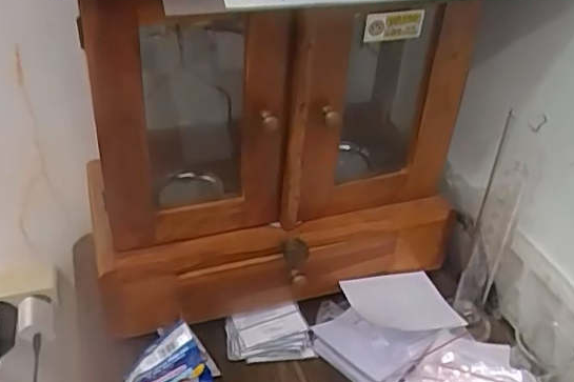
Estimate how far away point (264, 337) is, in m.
0.606
